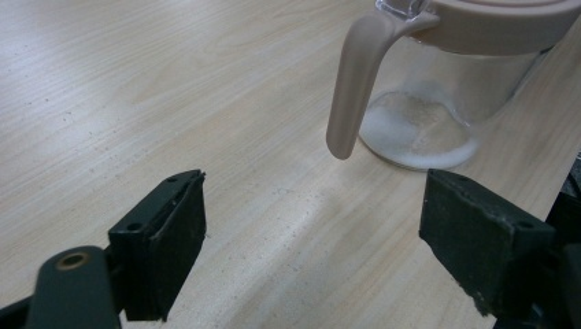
Q1. From this vantage point, how far off is pixel <239, 311>? Measure in cm.
A1. 12.7

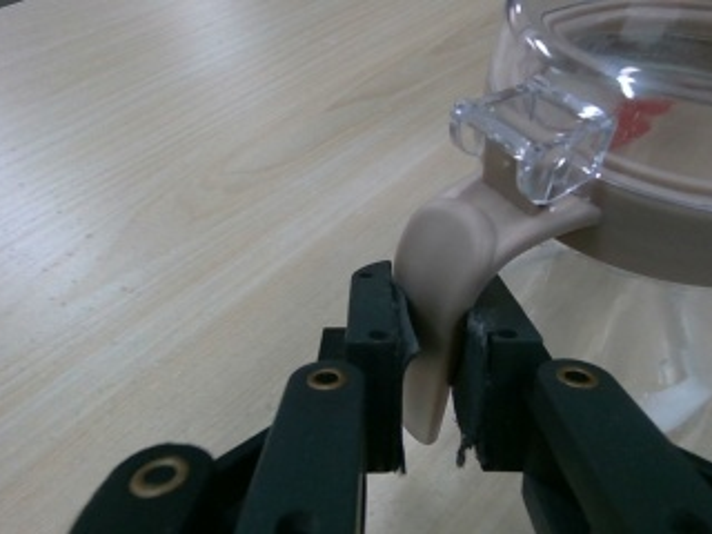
Q2. From this vantage point, how far off is pixel <94, 123>? Measure in cm.
A2. 27.4

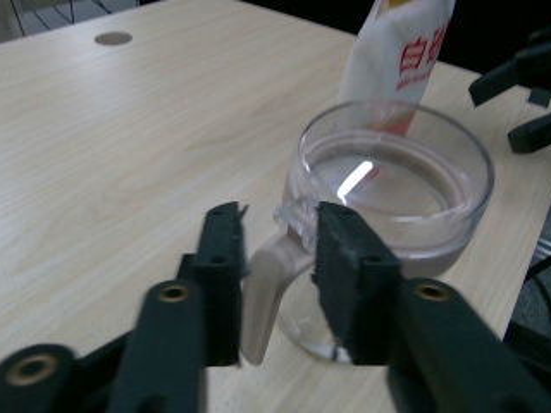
Q3. From this vantage point, how far off is pixel <224, 105>? Measure in cm.
A3. 37.5

